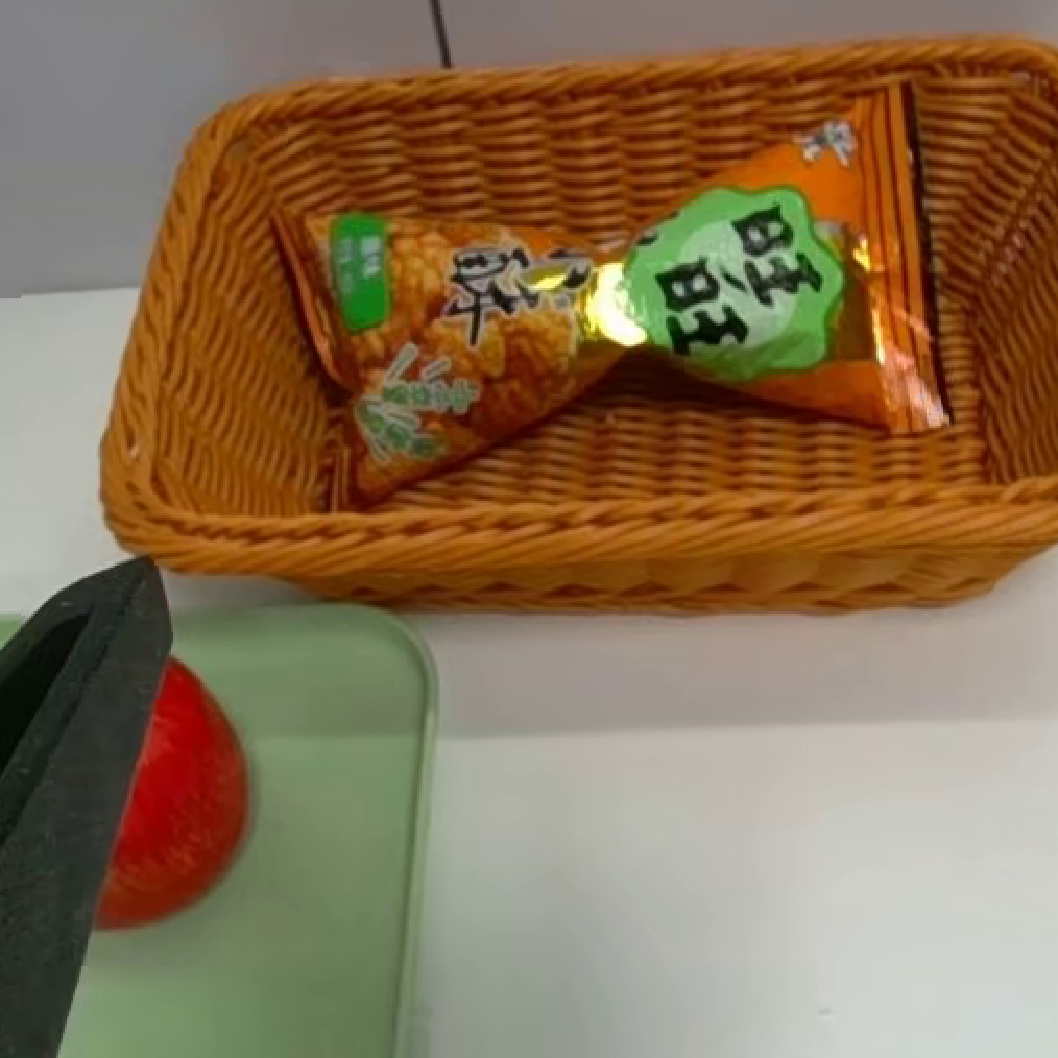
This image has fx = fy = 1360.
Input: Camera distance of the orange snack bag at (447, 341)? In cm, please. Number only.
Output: 40.7
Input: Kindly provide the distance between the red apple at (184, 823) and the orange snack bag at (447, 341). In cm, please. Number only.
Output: 16.1
